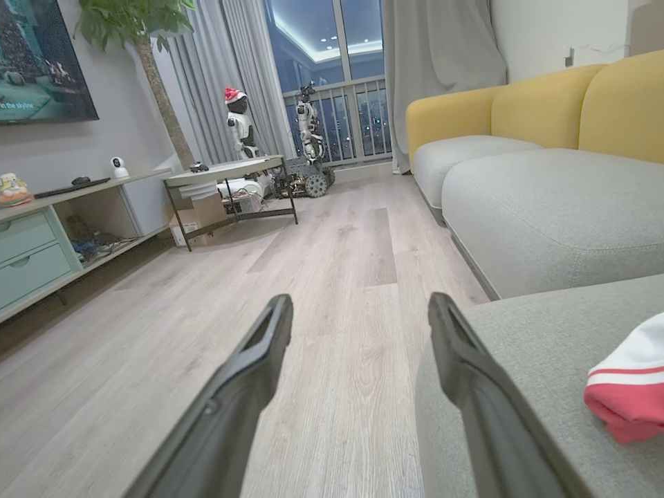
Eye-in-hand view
Of the pair the long low cabinet seen at 5,256 and the point at 114,98, the one farther out is the point at 114,98.
The segment joining the point at 238,315 and the long low cabinet seen at 5,256 has a length of 3 feet.
Of the point at 79,290 and the point at 167,209, the one with the larger depth is the point at 167,209.
The direct distance between the point at 167,125 and the point at 79,290 works out to 4 feet.
The estimated depth of the point at 23,32 from the camera is 6 feet.
